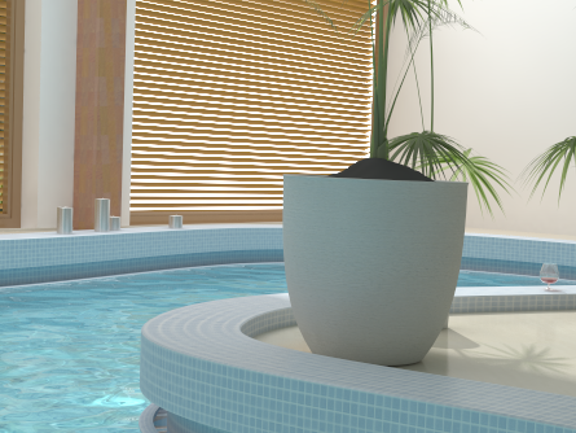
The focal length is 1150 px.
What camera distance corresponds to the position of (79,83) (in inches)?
402

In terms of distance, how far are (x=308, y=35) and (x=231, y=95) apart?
4.86 feet

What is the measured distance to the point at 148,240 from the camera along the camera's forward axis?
30.5 feet

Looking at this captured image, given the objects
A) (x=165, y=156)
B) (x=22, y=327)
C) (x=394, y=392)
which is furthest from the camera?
(x=165, y=156)

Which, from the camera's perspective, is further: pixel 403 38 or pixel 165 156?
pixel 403 38

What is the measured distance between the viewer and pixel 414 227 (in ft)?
12.4

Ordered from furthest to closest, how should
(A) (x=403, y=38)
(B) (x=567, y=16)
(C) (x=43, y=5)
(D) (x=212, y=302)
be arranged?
(A) (x=403, y=38) > (B) (x=567, y=16) > (C) (x=43, y=5) > (D) (x=212, y=302)

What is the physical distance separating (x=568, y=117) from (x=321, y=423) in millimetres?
9960

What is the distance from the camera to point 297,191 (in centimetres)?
392

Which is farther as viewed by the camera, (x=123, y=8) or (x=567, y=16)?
(x=567, y=16)

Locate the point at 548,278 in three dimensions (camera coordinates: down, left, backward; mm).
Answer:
(319, -1354, -5893)

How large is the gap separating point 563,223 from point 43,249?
6493mm

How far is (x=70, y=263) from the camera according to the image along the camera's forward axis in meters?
8.47

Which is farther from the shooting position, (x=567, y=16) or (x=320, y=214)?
(x=567, y=16)

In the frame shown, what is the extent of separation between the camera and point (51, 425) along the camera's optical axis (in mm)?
4029

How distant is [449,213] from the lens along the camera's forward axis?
3869 millimetres

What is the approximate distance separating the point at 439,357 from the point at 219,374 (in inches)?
40.7

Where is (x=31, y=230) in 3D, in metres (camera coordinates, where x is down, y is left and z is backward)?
(0.12, 2.17, -9.94)

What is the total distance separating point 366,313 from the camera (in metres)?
3.82

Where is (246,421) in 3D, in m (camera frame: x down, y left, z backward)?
(0.61, 0.12, -3.40)

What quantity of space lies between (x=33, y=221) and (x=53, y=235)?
1.66m

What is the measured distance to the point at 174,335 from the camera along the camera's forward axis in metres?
3.98

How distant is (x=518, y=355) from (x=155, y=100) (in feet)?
25.8
